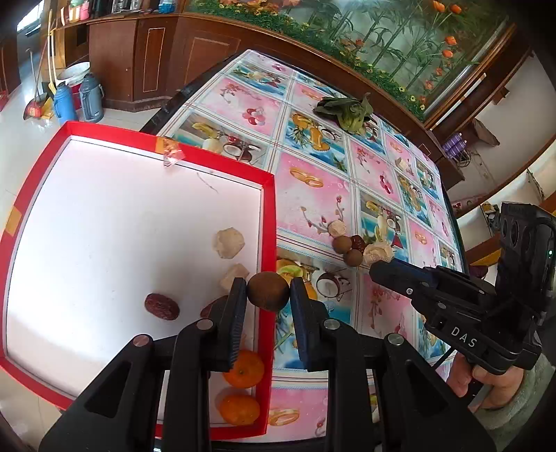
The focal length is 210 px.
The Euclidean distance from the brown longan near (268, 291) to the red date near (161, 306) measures 8.6 centimeters.
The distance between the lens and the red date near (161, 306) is 13.8 centimeters.
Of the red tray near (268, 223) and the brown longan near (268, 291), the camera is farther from the red tray.
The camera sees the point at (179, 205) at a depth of 19.5 centimeters.
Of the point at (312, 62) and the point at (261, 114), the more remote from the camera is the point at (312, 62).
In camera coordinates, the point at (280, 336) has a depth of 18.7 centimeters.
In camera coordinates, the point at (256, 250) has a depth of 21.3 centimeters.
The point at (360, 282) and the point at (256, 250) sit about 14.6 centimeters from each other.
